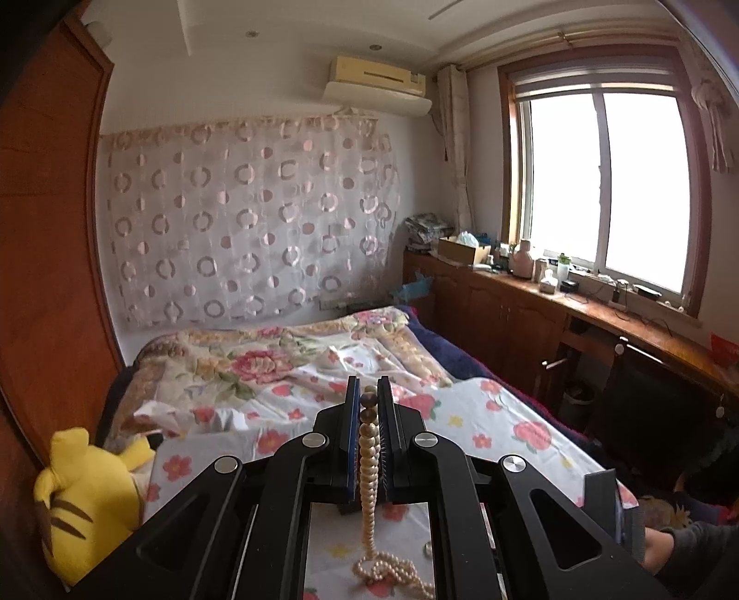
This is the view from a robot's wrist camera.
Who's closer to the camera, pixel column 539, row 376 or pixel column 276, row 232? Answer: Pixel column 539, row 376
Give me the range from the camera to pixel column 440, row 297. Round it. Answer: 206 cm
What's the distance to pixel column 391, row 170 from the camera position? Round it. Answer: 209 cm
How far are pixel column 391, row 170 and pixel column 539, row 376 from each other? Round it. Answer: 188 cm
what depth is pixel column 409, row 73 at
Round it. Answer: 168 cm
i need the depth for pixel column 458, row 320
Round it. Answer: 192 cm
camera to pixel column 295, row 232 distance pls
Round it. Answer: 197 cm
